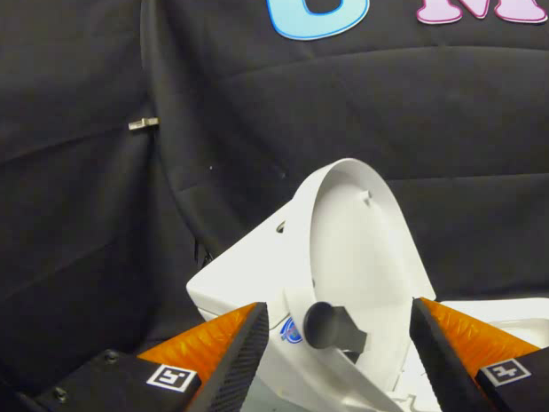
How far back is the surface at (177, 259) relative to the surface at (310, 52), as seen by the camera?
About 0.449 m.

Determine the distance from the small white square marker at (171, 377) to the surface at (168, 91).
About 1.003 m.

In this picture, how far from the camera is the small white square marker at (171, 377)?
About 0.079 m.

